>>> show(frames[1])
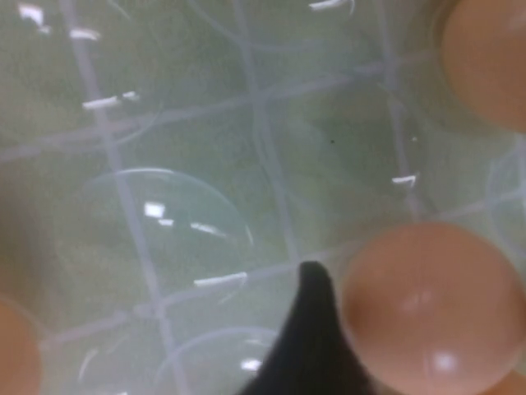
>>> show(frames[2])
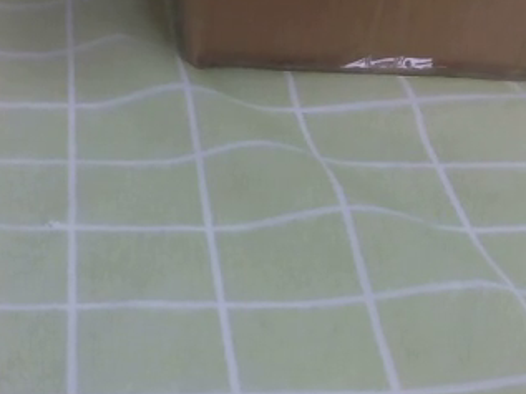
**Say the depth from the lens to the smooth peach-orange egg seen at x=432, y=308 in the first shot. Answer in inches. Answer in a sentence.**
It's about 4.6 in away.

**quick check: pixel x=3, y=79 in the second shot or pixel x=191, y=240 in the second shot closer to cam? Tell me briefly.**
Pixel x=191, y=240 in the second shot.

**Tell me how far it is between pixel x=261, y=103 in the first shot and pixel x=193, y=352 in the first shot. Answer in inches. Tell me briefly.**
About 3.0 in.

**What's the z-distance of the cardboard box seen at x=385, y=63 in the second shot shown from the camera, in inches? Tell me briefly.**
Roughly 17.4 in.

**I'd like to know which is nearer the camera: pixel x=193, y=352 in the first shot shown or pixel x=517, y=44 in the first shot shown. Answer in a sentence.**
Pixel x=517, y=44 in the first shot shown is closer to the camera.

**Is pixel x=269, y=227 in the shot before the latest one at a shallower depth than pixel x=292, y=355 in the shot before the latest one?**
no

